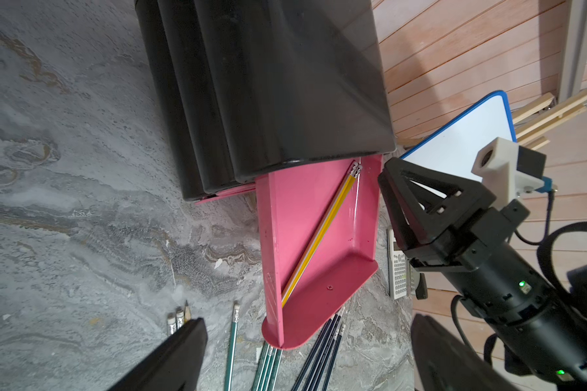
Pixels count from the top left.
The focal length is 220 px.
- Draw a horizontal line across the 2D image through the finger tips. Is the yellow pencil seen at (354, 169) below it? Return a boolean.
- False
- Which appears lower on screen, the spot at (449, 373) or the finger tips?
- The spot at (449, 373)
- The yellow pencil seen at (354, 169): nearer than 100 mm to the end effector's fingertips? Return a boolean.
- False
